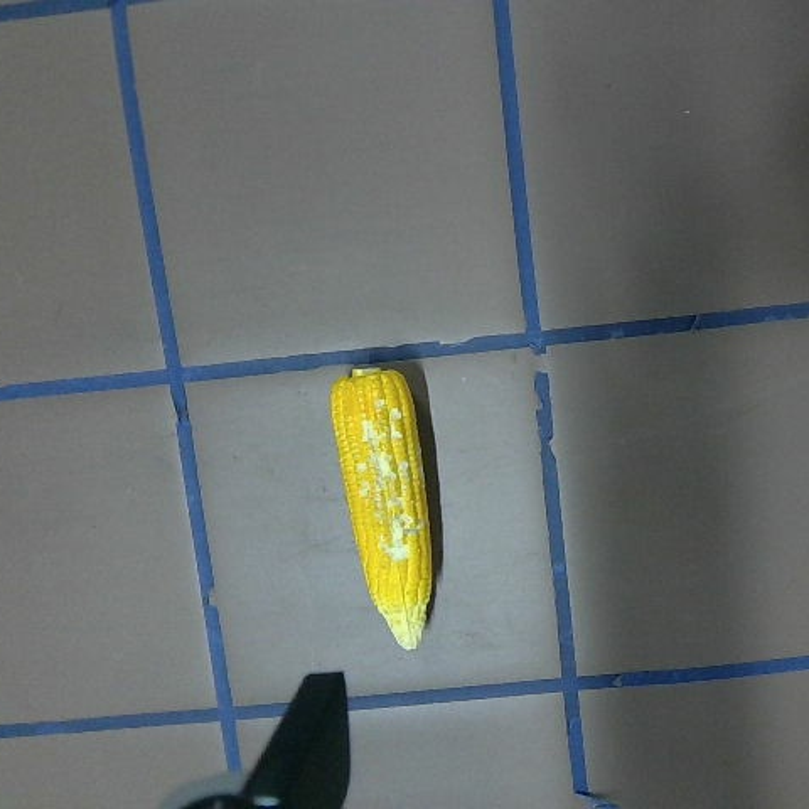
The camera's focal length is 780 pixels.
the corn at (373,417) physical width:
1.8 inches
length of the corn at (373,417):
7.2 inches
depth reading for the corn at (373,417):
18.4 inches
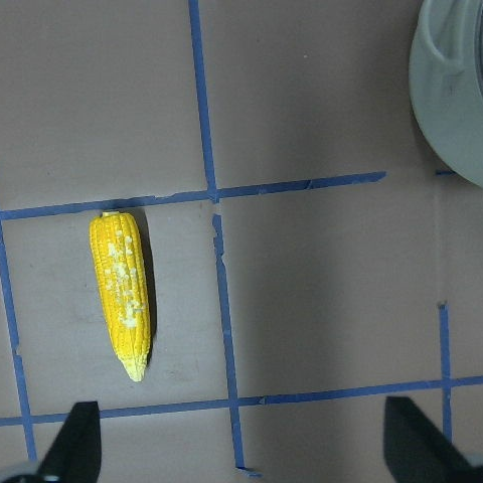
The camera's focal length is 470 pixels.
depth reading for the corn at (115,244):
18.1 inches
